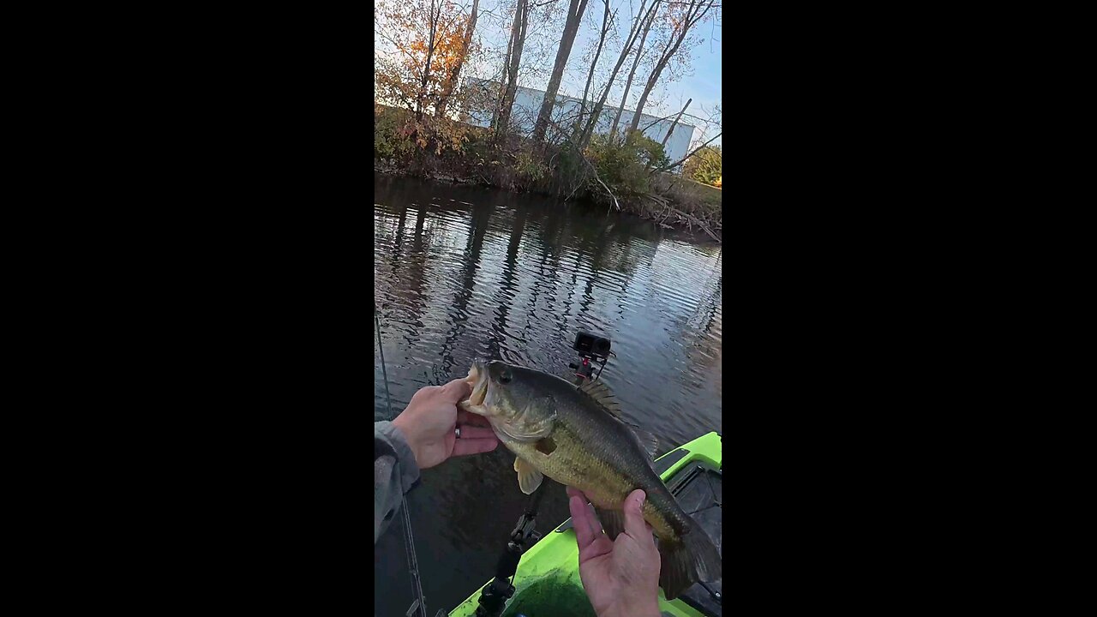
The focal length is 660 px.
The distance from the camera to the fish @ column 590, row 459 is 770 mm.
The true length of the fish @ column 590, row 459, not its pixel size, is 380 mm.
